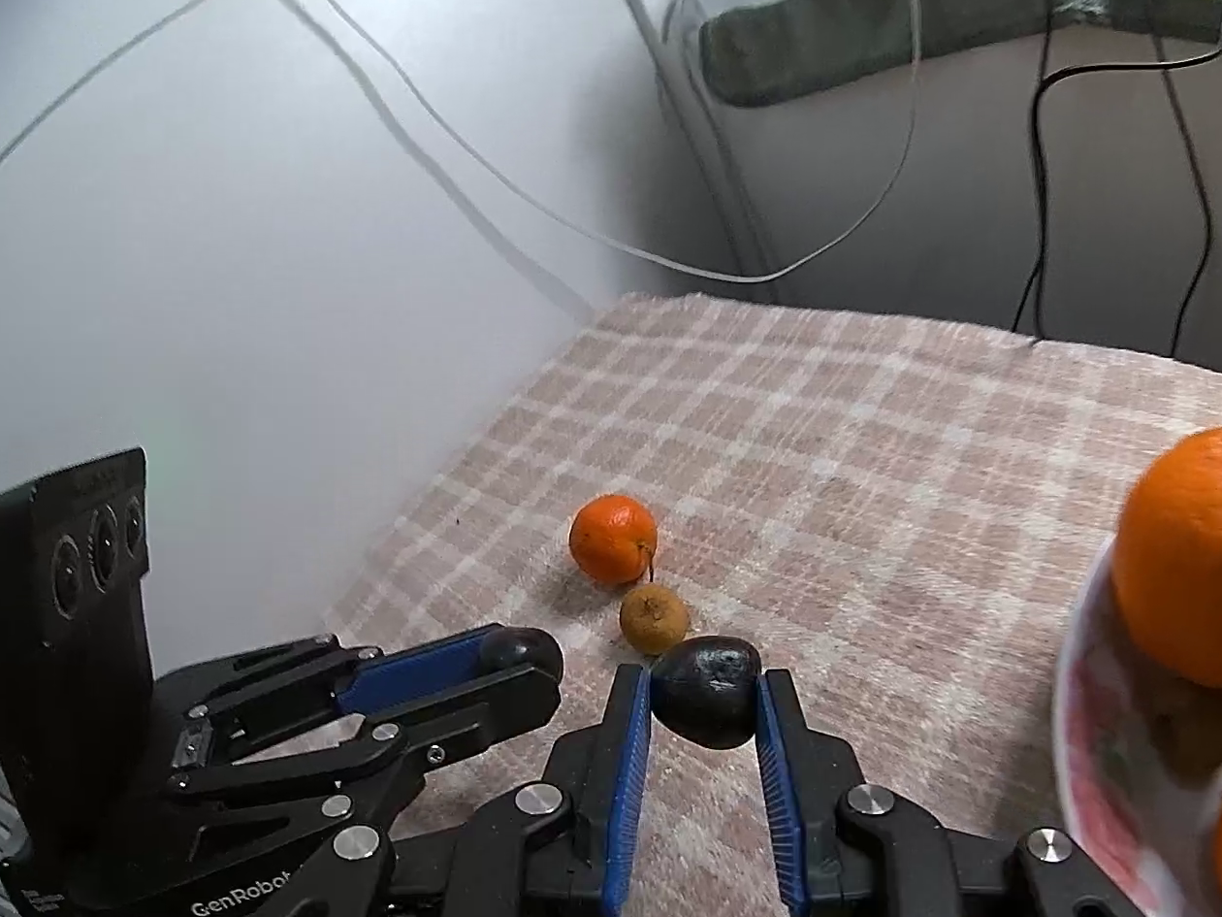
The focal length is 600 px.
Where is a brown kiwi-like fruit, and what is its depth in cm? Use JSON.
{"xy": [655, 619], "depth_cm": 21.7}
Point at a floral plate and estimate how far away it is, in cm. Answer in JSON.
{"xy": [1119, 776], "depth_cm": 11.6}
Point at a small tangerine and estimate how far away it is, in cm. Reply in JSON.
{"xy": [612, 540], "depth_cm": 24.1}
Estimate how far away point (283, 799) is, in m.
0.100
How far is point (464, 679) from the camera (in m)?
0.171
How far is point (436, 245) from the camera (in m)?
0.346
